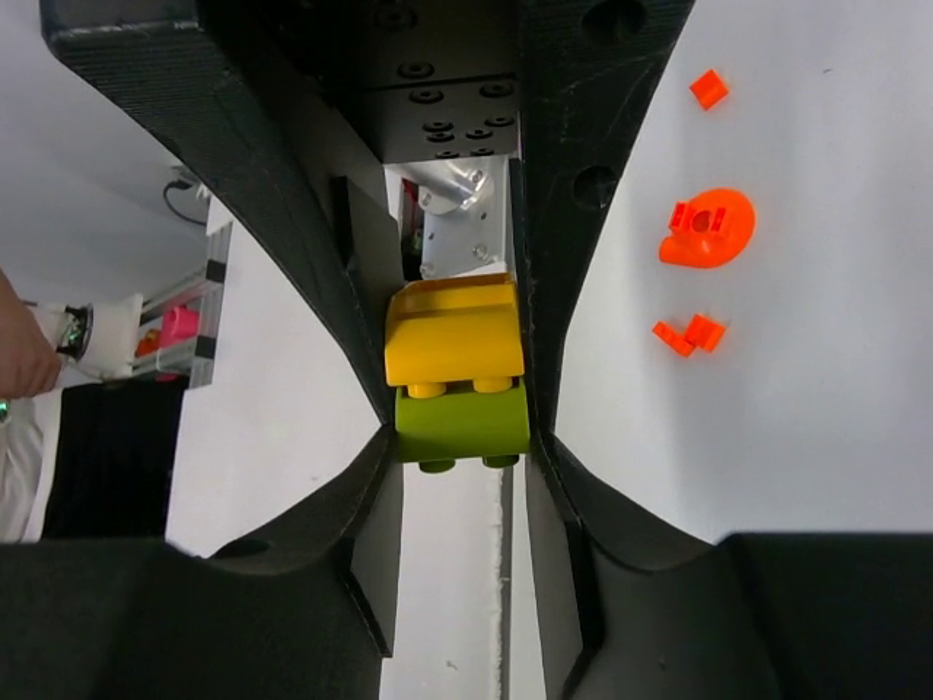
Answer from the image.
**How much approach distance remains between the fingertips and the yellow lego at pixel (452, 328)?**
About 0.009 m along the axis.

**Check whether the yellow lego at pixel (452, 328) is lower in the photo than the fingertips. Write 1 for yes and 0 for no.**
0.

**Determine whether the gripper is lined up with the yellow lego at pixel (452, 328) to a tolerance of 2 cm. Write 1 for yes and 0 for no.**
0

